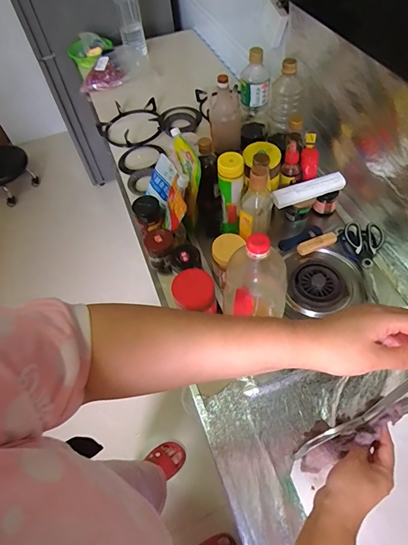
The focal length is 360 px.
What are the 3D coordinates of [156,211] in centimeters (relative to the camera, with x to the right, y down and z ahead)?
(-11.2, -14.5, 86.0)

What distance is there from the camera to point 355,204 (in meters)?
0.93

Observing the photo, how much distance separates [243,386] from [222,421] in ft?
0.23

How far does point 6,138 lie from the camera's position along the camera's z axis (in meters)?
2.50

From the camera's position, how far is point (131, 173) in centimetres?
101.6

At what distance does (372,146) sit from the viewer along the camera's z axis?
767mm

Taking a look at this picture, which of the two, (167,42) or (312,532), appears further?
(167,42)

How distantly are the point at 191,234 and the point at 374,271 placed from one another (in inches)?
17.11

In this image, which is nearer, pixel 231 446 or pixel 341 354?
pixel 341 354

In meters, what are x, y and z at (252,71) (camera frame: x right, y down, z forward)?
(0.120, -0.504, 0.879)

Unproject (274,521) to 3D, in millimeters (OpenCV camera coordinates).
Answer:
(109, 380, 572)

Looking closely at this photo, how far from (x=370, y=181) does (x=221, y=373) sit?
73.2cm

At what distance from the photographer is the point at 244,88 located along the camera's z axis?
88.8 cm

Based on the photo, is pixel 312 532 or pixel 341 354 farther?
pixel 312 532

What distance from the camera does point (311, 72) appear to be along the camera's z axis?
33.84 inches

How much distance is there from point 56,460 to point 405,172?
74.8 cm

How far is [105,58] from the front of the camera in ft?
4.09

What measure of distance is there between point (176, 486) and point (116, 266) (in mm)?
1370

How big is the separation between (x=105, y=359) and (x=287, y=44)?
0.93 metres

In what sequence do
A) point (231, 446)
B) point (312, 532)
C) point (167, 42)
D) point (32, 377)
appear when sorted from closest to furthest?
point (32, 377), point (312, 532), point (231, 446), point (167, 42)

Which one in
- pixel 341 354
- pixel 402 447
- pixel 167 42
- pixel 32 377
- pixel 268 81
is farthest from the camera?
pixel 167 42

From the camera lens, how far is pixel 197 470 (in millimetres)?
1247

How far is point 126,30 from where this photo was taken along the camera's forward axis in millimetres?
1280
